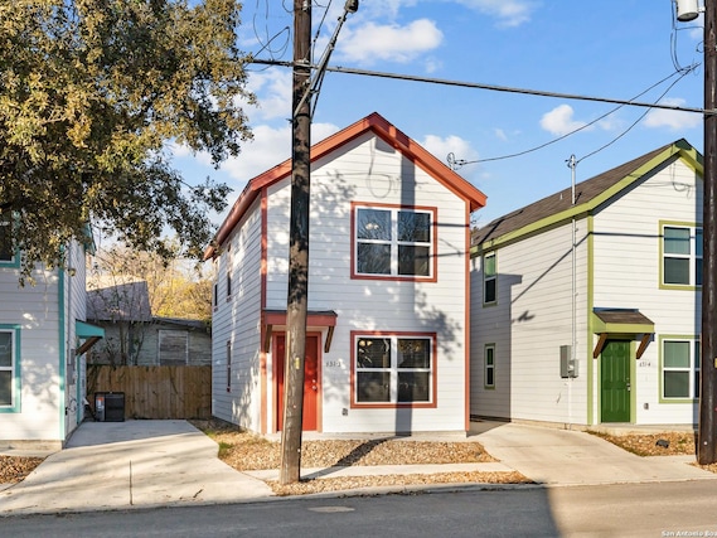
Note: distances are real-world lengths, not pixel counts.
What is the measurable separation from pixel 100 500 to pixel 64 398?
619cm

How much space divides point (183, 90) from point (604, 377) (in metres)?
12.5

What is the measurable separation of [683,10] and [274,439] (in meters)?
11.0

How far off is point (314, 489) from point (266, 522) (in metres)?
2.54

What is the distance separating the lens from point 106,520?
10417 millimetres

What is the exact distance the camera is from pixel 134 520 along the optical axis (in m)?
10.4

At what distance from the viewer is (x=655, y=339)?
20.4 meters

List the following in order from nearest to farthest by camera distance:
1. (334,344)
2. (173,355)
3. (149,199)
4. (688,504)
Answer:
1. (688,504)
2. (149,199)
3. (334,344)
4. (173,355)

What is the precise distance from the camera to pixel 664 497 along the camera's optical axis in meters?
12.2

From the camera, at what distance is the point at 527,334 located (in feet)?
74.8

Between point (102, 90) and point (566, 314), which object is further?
point (566, 314)

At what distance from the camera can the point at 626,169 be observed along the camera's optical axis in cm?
2136

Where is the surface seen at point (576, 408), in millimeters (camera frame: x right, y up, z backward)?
(5137, -3296, -20116)

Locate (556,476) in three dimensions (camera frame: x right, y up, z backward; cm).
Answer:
(329, -346, -1421)

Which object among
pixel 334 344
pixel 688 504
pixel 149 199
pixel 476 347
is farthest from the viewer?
pixel 476 347

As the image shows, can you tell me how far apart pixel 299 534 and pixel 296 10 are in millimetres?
7729

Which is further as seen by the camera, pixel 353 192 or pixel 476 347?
pixel 476 347

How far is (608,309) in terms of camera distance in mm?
20124

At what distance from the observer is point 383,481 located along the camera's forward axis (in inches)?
520

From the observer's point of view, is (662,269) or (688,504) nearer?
(688,504)

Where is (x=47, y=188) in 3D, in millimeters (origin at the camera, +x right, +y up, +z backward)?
(-4399, 1140, -12151)

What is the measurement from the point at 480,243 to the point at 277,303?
32.4 ft

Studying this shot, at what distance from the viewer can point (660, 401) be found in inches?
792
